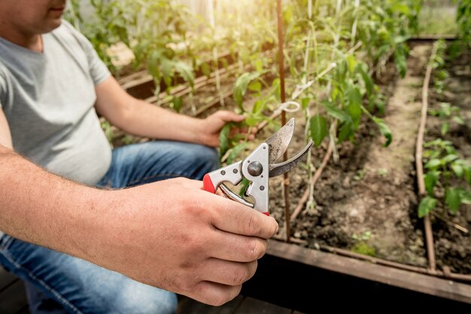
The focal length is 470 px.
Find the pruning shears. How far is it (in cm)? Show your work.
Pixel: (257, 170)
Edges: (211, 192), (311, 140)
Apparent size = √((311 - 211)² + (192 - 140)²) = 113 px
Physical size ≈ 11.5 cm
Distance = focal length · physical size / apparent size = 470 · 11.5 / 113 = 47.8 cm
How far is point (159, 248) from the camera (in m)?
0.46
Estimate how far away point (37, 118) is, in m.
0.70
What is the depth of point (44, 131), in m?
0.71
